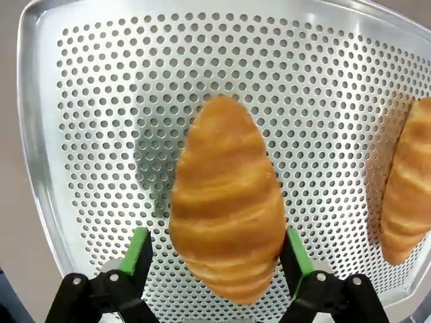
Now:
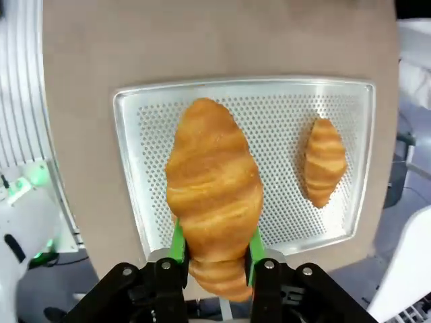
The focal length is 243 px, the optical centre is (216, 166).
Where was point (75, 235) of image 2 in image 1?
hidden
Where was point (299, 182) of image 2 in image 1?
[370, 217]
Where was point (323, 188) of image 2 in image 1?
[415, 232]
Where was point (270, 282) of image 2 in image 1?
on the gripper
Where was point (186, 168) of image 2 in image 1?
moved
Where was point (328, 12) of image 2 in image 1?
out of view
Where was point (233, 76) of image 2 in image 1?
out of view
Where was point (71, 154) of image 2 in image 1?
out of view
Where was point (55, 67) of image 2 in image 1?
out of view
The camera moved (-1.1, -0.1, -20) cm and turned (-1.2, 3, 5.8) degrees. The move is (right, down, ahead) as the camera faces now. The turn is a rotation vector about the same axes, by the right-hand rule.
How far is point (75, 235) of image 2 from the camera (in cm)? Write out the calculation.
In image 1: hidden, so can't triangulate
Depth: about 50.9 cm
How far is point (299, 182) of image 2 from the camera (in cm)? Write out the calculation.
In image 1: (370, 217)
Lens distortion: too large to triangulate
Depth: about 38.3 cm
